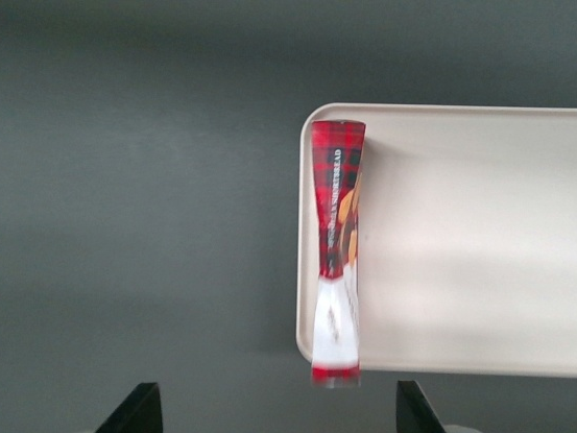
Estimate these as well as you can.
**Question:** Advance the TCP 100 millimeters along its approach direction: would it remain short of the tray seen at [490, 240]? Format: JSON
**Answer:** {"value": true}

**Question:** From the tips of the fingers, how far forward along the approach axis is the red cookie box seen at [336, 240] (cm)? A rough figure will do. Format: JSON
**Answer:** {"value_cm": 15}

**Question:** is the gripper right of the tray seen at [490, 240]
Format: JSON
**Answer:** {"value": false}

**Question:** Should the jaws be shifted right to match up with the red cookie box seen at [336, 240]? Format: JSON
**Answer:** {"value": true}

